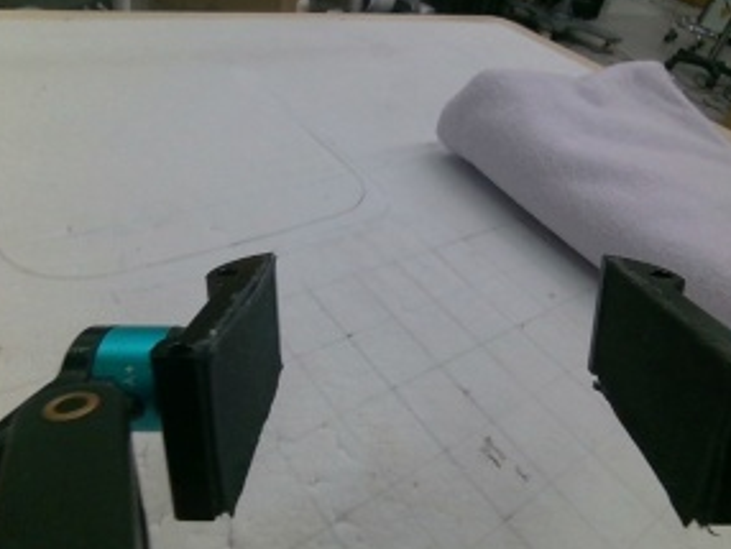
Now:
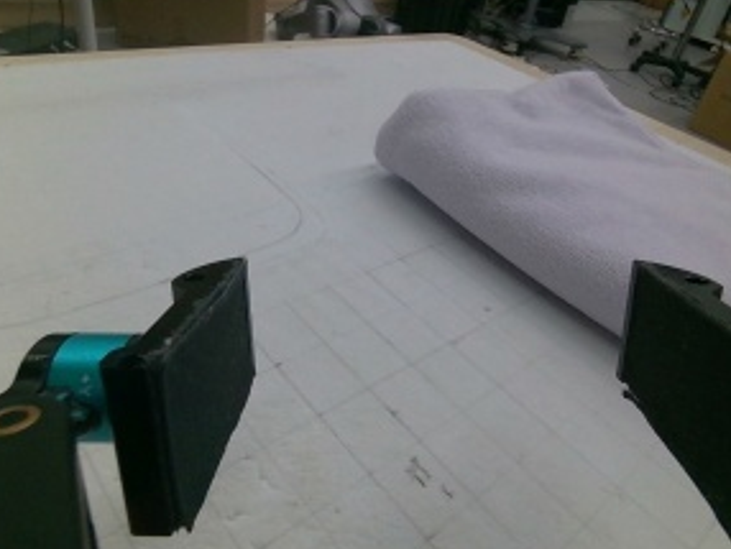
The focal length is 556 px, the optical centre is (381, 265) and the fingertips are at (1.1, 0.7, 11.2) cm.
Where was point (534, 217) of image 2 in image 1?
[606, 205]
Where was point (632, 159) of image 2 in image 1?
[699, 154]
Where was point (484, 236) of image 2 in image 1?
[549, 221]
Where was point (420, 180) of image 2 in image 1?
[484, 160]
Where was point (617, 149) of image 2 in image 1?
[683, 143]
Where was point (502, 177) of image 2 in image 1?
[573, 163]
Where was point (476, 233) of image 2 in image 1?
[541, 218]
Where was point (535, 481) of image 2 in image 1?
[608, 469]
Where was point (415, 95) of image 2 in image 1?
[484, 74]
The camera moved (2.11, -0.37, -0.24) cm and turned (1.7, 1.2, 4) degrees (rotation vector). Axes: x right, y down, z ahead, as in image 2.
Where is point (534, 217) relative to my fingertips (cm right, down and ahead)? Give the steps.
Match in image 1: (606, 205)
Lens distortion: small
Without the rotation = (606, 205) rotated by (-1.7, -1.2, -4) degrees = (588, 207)
Disparity in x = 588 − 534 = 54 px
Pixels from centre = 588 − 381 = 207 px
Depth = (focal length × move right − pixels from centre × move ahead) / disparity = (556 × 2.11 − 207 × (-0.24)) / 54 = (1173.16 − (-49.68)) / 54 = 1222.84 / 54 = 22.6 cm
Right of the camera = (x − centre x) × depth / focal length = (534 − 381) × 22.6 / 556 = 6.2 cm
Down from the camera = (y − centre y) × depth / focal length = (217 − 265) × 22.6 / 556 = -2.0 cm
From the fingertips = (right, down, depth) − fingertips = (6.2, -2.0, 22.6) − (1.1, 0.7, 11.2) = (5.1, -2.7, 11.4) cm
Between the fingers? no
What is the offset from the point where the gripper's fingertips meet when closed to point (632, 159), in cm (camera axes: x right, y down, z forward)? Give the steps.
Match in image 1: (699, 154)
Lens distortion: small
Without the rotation = (699, 154) rotated by (-1.7, -1.2, -4) degrees = (674, 151)
Disparity in x = 674 − 632 = 42 px
Pixels from centre = 674 − 381 = 293 px
Depth = (focal length × move right − pixels from centre × move ahead) / disparity = (556 × 2.11 − 293 × (-0.24)) / 42 = (1173.16 − (-70.32)) / 42 = 1243.48 / 42 = 29.6 cm
Right of the camera = (x − centre x) × depth / focal length = (632 − 381) × 29.6 / 556 = 13.4 cm
Down from the camera = (y − centre y) × depth / focal length = (159 − 265) × 29.6 / 556 = -5.6 cm
From the fingertips = (right, down, depth) − fingertips = (13.4, -5.6, 29.6) − (1.1, 0.7, 11.2) = (12.3, -6.3, 18.4) cm
Between the fingers? no
